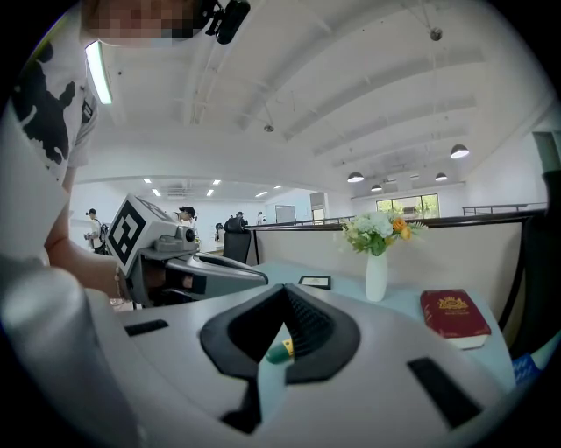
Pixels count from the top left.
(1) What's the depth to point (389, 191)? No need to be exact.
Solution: 183 inches.
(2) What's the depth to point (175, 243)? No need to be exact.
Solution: 5 inches.
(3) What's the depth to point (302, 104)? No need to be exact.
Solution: 96 inches.
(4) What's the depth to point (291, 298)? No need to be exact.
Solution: 4 inches.
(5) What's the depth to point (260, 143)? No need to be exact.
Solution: 128 inches.
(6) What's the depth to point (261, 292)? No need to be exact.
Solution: 3 inches.
